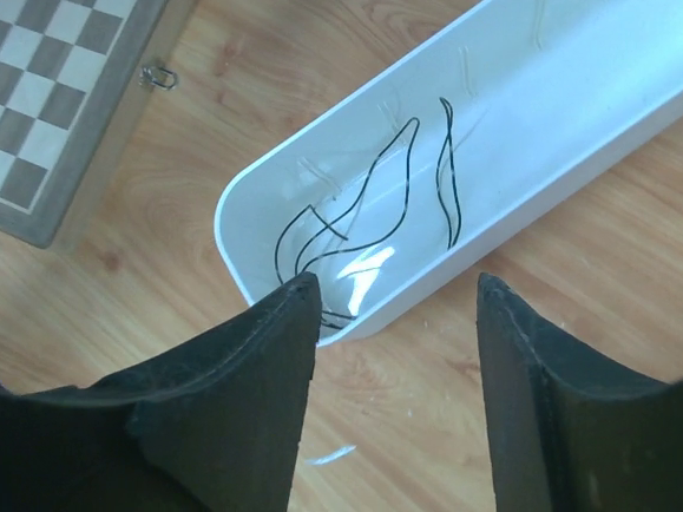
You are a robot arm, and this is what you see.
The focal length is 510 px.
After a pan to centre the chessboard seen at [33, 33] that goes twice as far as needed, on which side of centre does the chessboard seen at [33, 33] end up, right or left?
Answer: right
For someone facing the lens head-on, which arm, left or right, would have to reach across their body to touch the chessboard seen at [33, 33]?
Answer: left
